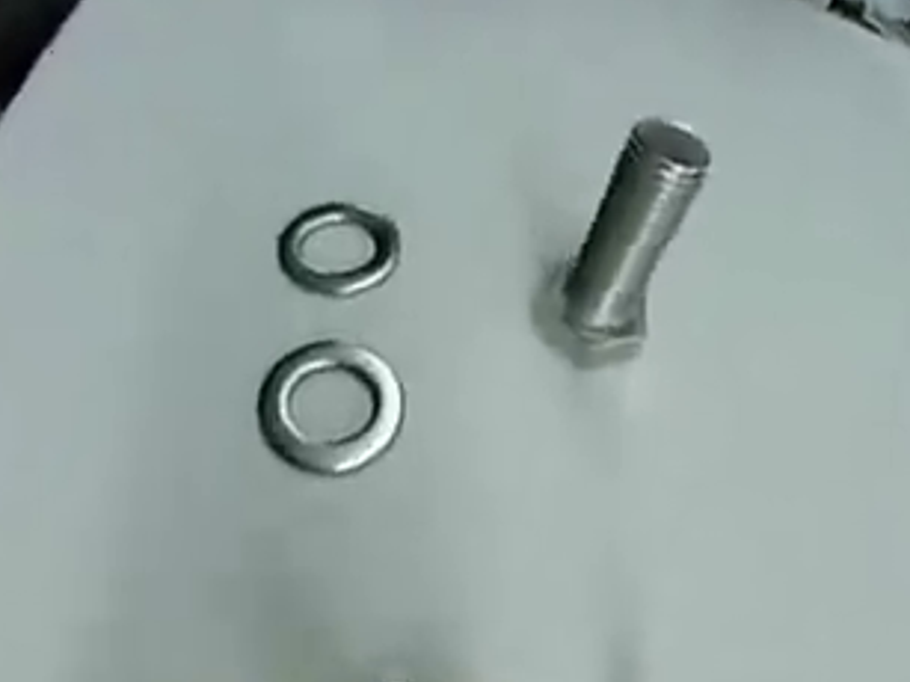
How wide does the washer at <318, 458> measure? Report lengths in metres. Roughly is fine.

0.04 m

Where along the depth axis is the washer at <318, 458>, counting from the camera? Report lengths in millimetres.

149 mm

